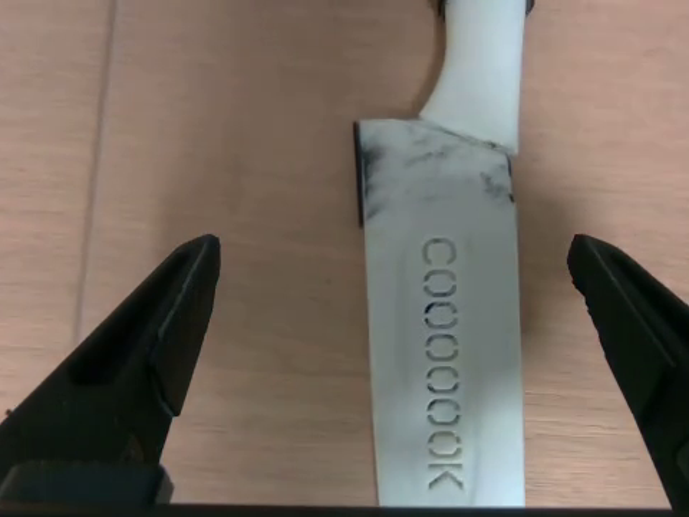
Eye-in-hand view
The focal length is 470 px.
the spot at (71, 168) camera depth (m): 0.15
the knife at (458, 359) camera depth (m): 0.13
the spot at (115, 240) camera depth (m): 0.15
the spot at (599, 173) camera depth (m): 0.15
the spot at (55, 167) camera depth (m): 0.15
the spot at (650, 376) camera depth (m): 0.09
